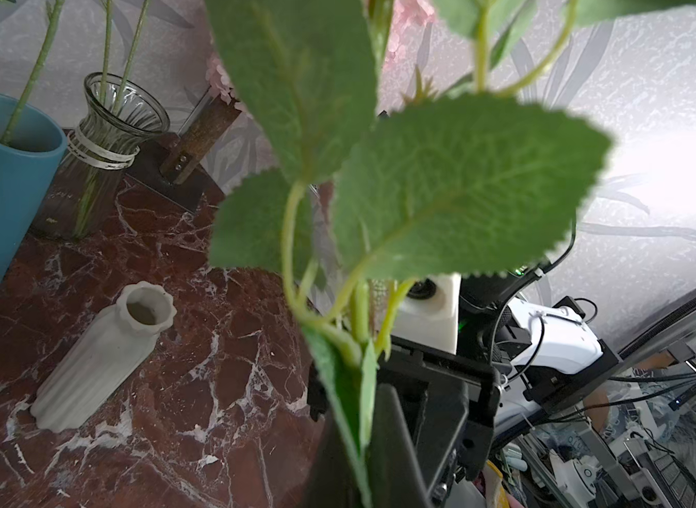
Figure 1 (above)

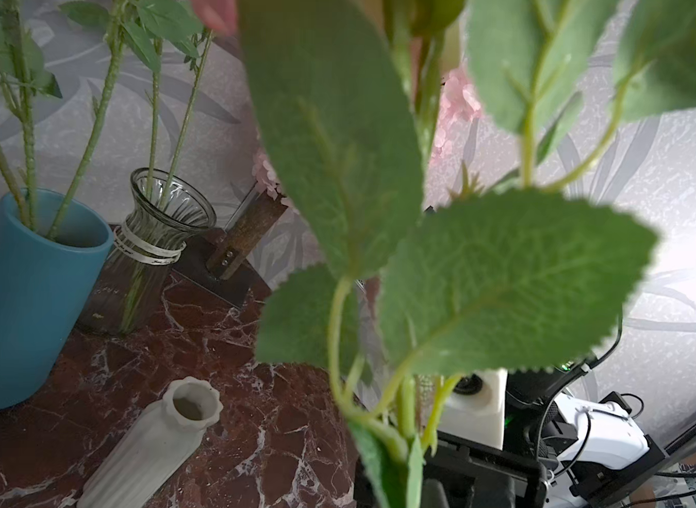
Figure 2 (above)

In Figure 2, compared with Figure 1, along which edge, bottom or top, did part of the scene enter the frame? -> Top
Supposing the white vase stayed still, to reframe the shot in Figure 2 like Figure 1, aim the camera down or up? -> Down
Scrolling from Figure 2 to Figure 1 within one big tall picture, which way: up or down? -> Down
